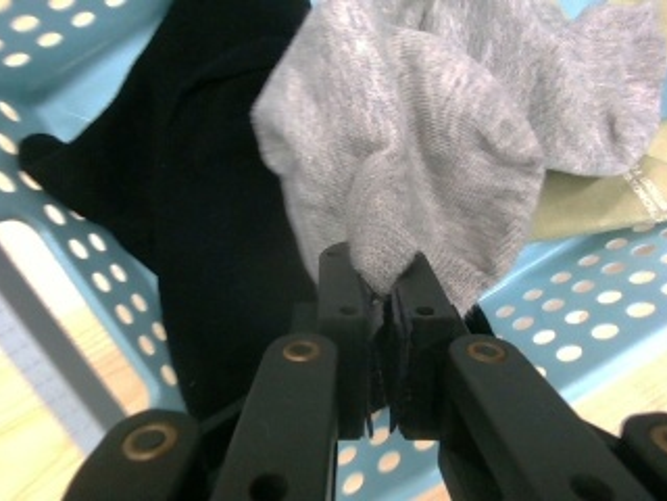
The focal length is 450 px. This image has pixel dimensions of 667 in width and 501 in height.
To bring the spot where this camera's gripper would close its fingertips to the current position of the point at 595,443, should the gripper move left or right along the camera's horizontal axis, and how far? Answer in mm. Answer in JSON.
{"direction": "right", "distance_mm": 23}

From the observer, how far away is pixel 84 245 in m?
0.17

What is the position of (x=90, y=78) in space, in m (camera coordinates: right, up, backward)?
(-0.104, 0.074, -0.191)

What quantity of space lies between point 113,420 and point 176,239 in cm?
7.8

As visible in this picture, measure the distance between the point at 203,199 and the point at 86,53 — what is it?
0.254 ft

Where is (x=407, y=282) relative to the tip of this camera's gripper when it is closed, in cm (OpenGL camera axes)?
(0.7, 0.1, 2.3)

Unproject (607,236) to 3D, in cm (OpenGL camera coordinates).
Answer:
(12.9, 0.6, -21.3)

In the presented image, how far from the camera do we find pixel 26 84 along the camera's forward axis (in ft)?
0.60

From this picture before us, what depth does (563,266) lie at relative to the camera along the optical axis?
21.4cm

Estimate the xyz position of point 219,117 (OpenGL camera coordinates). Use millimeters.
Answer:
(-47, 55, -186)

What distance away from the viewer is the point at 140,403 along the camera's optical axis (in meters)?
0.22

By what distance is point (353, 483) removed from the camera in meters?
0.16

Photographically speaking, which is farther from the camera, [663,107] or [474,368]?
[663,107]

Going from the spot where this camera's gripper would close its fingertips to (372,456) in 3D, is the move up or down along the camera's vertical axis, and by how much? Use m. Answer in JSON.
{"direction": "down", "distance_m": 0.069}

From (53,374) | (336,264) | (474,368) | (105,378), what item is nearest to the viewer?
(474,368)

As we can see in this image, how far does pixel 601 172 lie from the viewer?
17.7 cm

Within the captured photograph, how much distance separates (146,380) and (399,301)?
0.401 ft

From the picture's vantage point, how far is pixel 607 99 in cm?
18.1

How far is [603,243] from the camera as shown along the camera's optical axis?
211mm

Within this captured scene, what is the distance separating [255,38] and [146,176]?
0.07 m

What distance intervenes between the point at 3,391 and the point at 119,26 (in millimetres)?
175

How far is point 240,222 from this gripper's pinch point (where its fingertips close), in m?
0.10

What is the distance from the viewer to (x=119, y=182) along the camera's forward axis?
6.99 inches

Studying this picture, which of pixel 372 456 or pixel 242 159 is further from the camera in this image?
pixel 242 159

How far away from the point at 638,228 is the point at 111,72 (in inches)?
9.59

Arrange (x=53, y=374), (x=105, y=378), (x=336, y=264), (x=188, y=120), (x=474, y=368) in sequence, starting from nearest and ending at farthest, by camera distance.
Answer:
1. (x=474, y=368)
2. (x=336, y=264)
3. (x=53, y=374)
4. (x=188, y=120)
5. (x=105, y=378)

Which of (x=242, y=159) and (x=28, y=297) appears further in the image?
(x=242, y=159)
